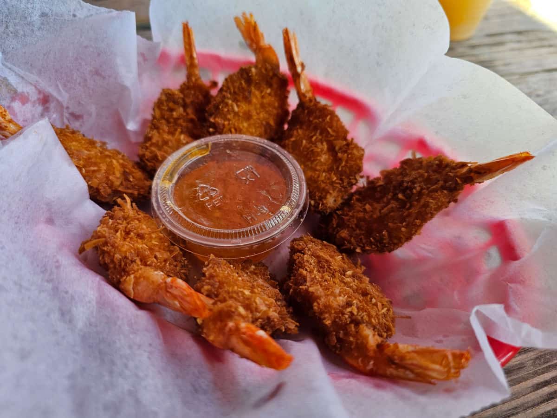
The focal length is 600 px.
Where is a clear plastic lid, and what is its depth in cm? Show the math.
Location: (229, 196)
Endpoints: (151, 198), (306, 194)
Apparent size = sqrt((306 - 151)^2 + (198 - 194)^2) = 155 px
Actual size ≈ 6.6 cm
Distance from the camera = focal length * actual size / apparent size = 600 * 6.6 / 155 = 25.5 cm
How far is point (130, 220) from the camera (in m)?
0.240
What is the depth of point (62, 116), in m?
0.292
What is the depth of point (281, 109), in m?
0.291
